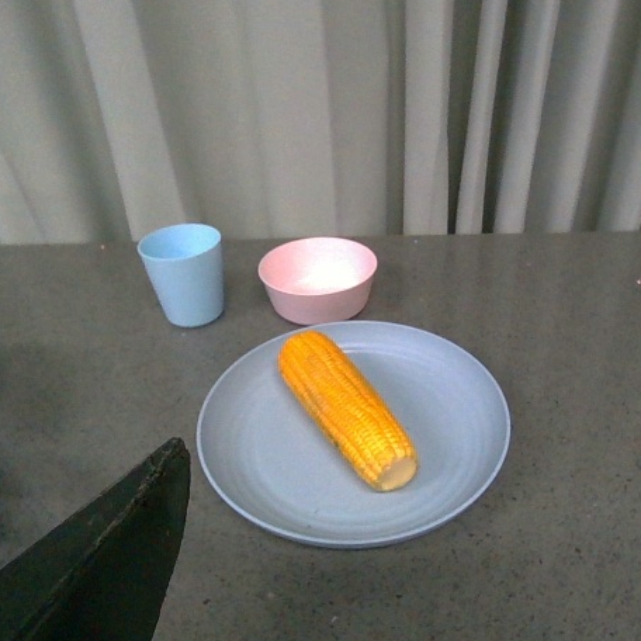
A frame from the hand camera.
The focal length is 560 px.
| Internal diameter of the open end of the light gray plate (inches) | 8.4 |
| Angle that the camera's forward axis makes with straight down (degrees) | 57 |
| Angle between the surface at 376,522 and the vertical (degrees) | 86 |
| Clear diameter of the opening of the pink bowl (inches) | 4.5 |
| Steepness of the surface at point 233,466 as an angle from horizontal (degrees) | 33 |
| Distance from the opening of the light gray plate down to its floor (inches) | 0.9 |
